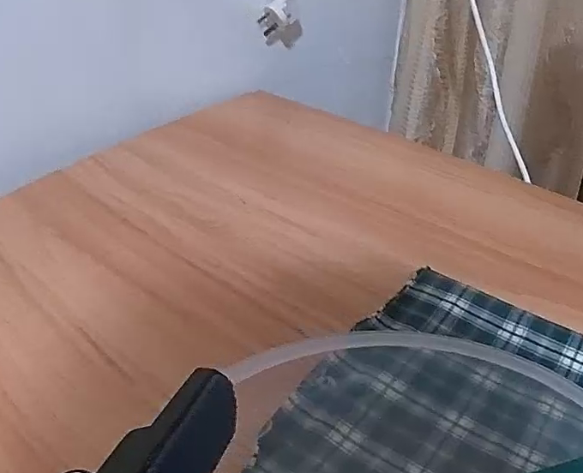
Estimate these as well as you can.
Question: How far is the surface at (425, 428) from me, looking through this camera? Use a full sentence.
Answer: The distance between the lens and the surface at (425, 428) is 23.3 cm.

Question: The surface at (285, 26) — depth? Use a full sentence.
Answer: As far as I can tell, the surface at (285, 26) is 60.4 cm from the camera.

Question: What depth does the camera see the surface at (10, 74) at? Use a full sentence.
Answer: From the lens, the surface at (10, 74) is about 41.3 cm away.

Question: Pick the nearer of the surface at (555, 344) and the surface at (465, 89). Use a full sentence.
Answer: Weighing the surface at (555, 344) against the surface at (465, 89) for camera distance, the nearer is the surface at (555, 344).

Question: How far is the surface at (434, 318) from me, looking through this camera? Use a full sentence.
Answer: As far as I can tell, the surface at (434, 318) is 29.2 cm from the camera.

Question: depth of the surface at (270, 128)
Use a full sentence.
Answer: The surface at (270, 128) lies at roughly 52.7 cm from the camera.

